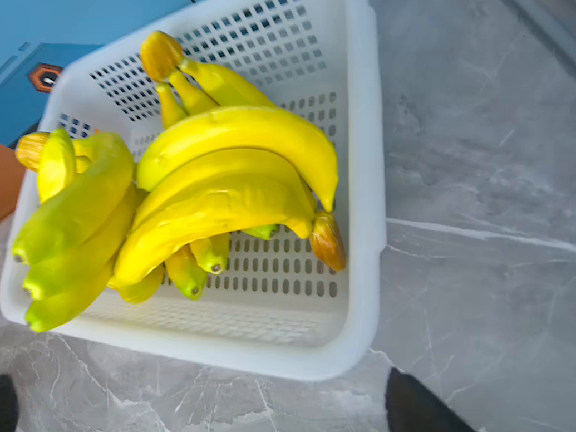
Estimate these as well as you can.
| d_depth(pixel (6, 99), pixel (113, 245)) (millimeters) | 131 |
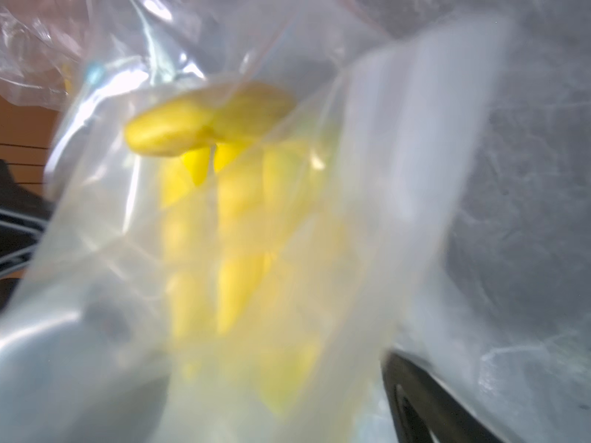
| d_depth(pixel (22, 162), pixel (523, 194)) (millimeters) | 345 |
